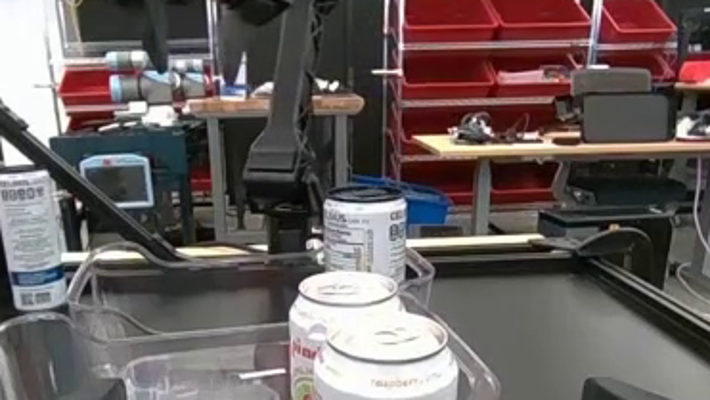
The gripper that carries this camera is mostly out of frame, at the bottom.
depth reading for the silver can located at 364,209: 41 cm
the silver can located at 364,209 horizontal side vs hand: Right
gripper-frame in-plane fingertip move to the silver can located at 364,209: 3 cm right, 4 cm down
